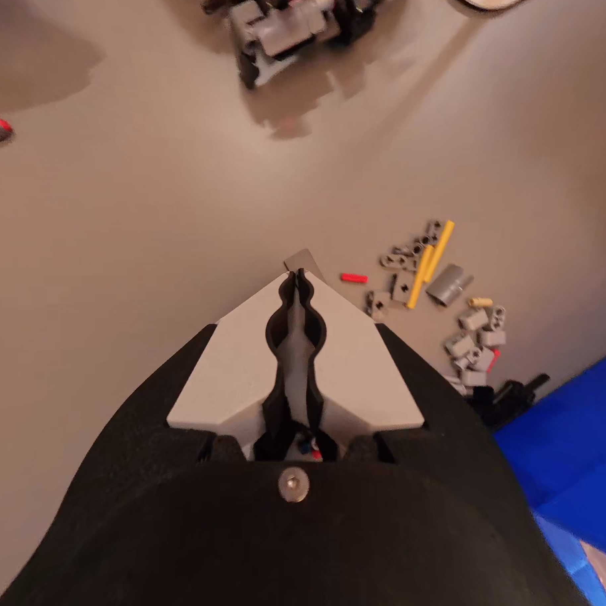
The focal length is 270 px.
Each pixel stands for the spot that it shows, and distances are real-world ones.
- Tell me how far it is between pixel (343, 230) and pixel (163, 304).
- 11.3 centimetres
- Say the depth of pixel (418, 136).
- 16.3 centimetres
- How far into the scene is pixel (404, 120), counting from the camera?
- 16.1 centimetres
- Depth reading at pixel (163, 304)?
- 15.0 centimetres
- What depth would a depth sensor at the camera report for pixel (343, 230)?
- 16.0 centimetres
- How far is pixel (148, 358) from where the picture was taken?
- 15.0 centimetres
